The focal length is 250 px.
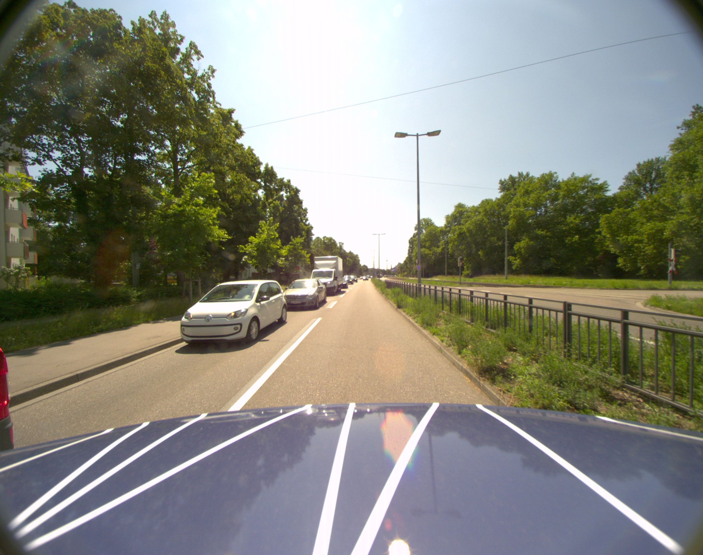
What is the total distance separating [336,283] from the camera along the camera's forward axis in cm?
2084

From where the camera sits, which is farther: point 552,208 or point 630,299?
point 552,208

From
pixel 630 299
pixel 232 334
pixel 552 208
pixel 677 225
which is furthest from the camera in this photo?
pixel 552 208

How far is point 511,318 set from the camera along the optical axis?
5559 mm

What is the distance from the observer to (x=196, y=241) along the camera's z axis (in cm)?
1065

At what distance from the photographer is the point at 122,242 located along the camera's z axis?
11.9m

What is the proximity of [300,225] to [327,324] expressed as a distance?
3331cm

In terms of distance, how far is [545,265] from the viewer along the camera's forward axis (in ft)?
167

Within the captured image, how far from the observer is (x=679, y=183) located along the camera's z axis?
3450cm

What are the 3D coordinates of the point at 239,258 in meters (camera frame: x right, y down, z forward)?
(-11.05, -2.13, 24.07)

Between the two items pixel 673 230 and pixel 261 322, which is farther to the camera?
pixel 673 230

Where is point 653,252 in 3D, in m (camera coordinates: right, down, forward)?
(38.36, -3.50, 31.50)

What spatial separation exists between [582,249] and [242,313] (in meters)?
61.2

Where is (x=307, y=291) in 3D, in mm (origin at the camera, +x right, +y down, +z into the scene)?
(-2191, 572, 12018)

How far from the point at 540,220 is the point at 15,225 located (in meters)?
75.9

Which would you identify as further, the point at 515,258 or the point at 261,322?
the point at 515,258

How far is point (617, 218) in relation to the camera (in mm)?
36750

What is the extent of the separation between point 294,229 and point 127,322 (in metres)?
29.8

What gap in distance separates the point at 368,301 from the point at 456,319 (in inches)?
363

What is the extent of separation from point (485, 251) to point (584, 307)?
53.3 metres

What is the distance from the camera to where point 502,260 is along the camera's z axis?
58765 mm

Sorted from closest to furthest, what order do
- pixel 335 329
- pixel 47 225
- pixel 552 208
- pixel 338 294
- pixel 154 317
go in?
pixel 335 329
pixel 154 317
pixel 338 294
pixel 47 225
pixel 552 208

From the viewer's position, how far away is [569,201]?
5498 cm
